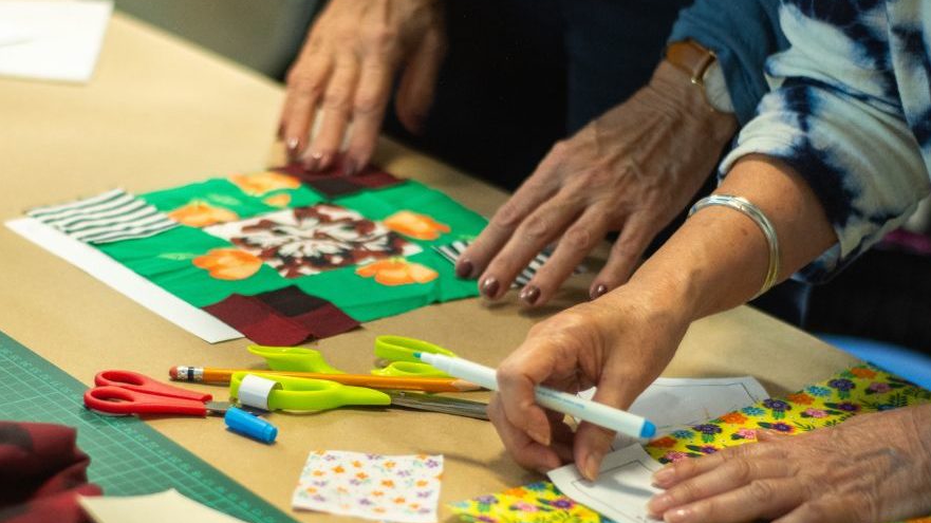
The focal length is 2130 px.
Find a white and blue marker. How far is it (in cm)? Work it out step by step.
Position in the image: (547, 397)
Endpoints: (415, 355), (656, 431)
Size in pixels = sqrt((656 - 415)^2 + (431 - 355)^2) = 253 px
True size: about 13.5 cm
Depth = focal length * true size / size in pixels = 2130 * 13.5 / 253 = 113.7 cm
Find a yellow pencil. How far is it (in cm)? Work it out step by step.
Position in the image: (338, 378)
Endpoints: (168, 371), (478, 387)
Size in pixels = sqrt((478 - 168)^2 + (387 - 371)^2) = 310 px
True size: about 17.8 cm
Depth = focal length * true size / size in pixels = 2130 * 17.8 / 310 = 122.3 cm
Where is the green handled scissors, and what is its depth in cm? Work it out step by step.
Position in the image: (348, 396)
Endpoints: (230, 387), (484, 407)
Size in pixels = sqrt((484 - 230)^2 + (407 - 387)^2) = 255 px
True size: about 14.4 cm
Depth = focal length * true size / size in pixels = 2130 * 14.4 / 255 = 120.3 cm
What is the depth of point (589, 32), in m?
1.618
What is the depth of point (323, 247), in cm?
142.0
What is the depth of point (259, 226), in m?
1.443
